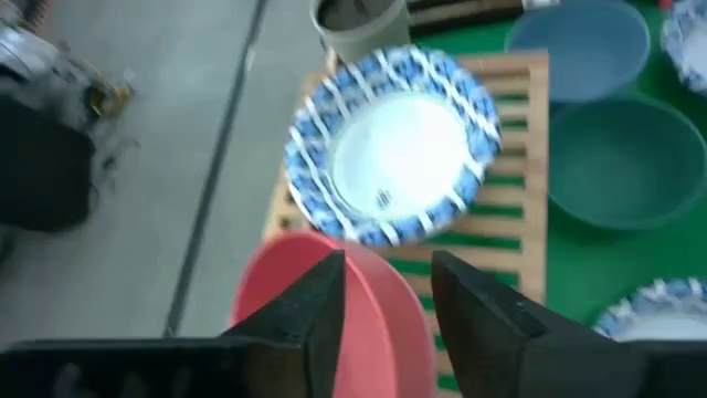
- Align with the teal bowl at column 626, row 144: left or right?
- That's right.
- Identify whether the patterned bowl at column 393, row 147 is left or right of the gripper in the image.
- Looks like right.
- Is the teal bowl at column 626, row 144 beyond where the jaws end up after a 5.9 inches advance along their pointing direction?
- yep
- Quick check: fingertips to the patterned bowl at column 393, row 147, along the approach axis, how far in inches?
- 9.3 inches or so.
